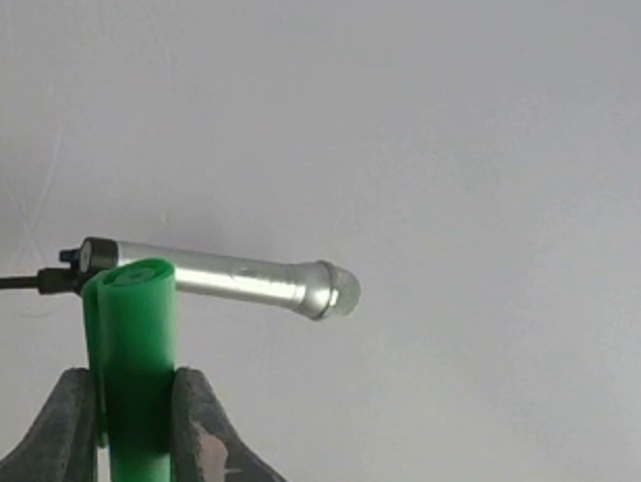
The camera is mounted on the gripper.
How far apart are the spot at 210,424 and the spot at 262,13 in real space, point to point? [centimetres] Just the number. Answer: 73.3
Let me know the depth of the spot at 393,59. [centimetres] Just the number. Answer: 82.9
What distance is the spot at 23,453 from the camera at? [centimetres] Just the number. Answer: 9.9
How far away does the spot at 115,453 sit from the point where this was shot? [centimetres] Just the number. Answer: 14.3
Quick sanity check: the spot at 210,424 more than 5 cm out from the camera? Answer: Yes.
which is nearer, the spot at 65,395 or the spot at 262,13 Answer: spot at 65,395
